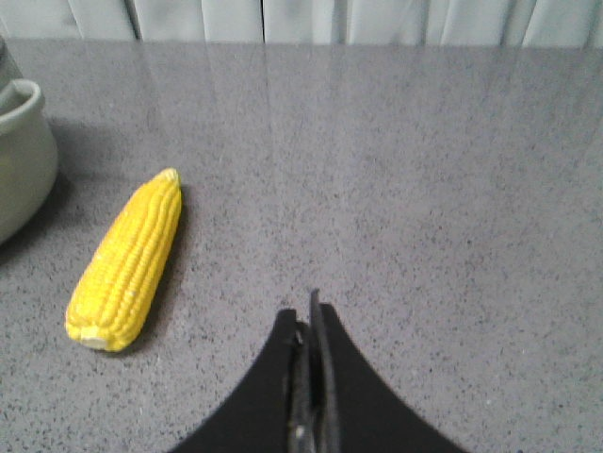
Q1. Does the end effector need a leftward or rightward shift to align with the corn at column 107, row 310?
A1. Looks like left.

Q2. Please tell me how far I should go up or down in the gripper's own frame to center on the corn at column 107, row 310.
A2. The gripper should go 0.093m down.

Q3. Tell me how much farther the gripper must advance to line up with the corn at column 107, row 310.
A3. The corn at column 107, row 310 is 0.163m ahead.

